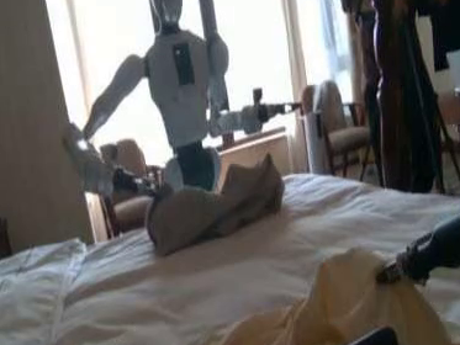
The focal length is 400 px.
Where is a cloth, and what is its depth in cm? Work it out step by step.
Pixel: (193, 216)
Opposite edges: (149, 236), (280, 178)
Apparent size = √((280 − 149)² + (236 − 178)²) = 143 px
True size ≈ 47.2 cm
Depth = focal length × true size ÷ apparent size = 400 × 47.2 ÷ 143 = 132.0 cm
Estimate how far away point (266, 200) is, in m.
1.363
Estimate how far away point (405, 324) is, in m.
0.542
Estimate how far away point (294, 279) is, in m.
0.846
